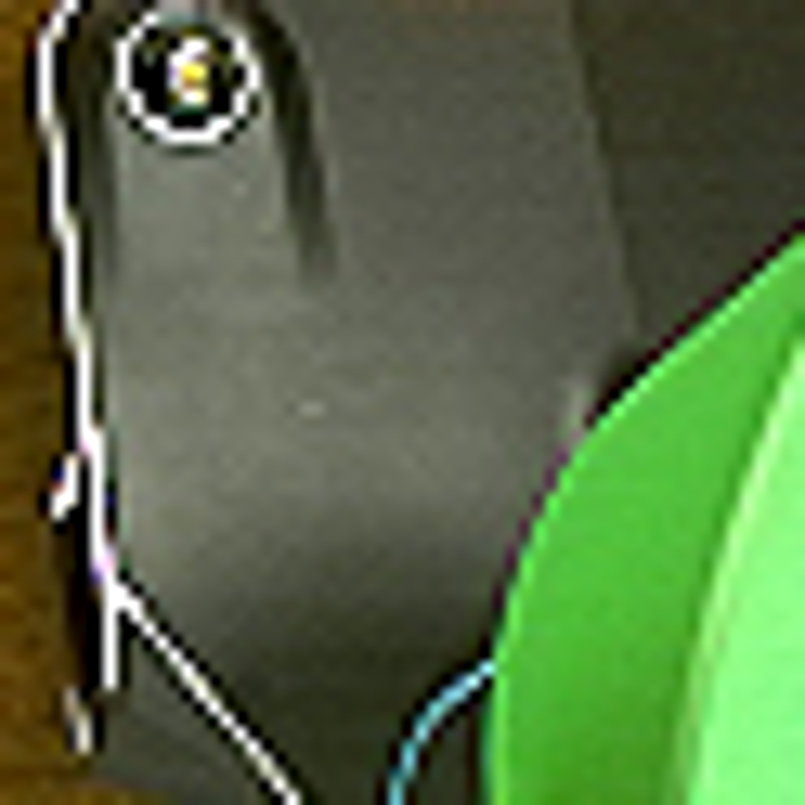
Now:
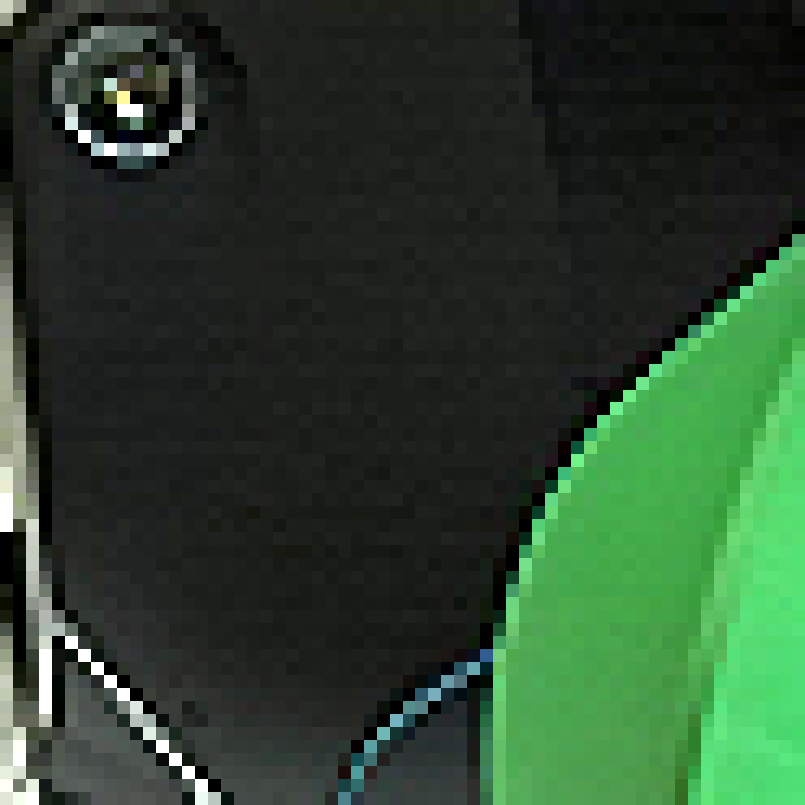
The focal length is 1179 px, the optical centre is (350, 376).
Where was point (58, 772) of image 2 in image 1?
[121, 749]
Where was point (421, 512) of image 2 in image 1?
[471, 486]
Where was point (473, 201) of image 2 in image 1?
[522, 182]
